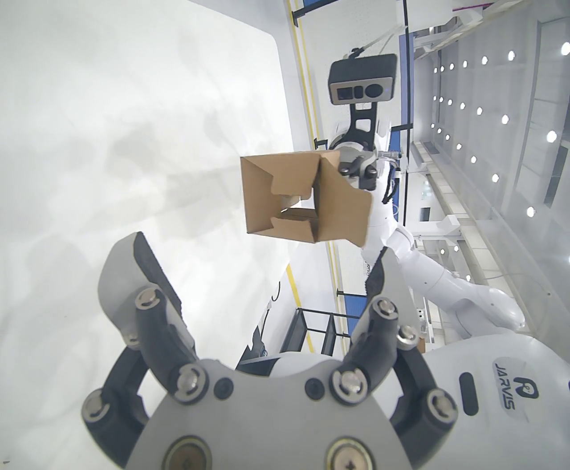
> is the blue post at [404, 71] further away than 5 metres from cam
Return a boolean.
false
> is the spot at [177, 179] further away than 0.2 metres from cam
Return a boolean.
true
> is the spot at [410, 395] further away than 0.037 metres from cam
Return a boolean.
true
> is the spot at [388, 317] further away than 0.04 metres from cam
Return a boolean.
true
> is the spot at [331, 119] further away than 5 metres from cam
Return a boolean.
false
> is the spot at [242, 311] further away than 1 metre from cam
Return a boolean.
false
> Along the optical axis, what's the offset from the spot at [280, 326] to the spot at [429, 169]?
3.70 metres
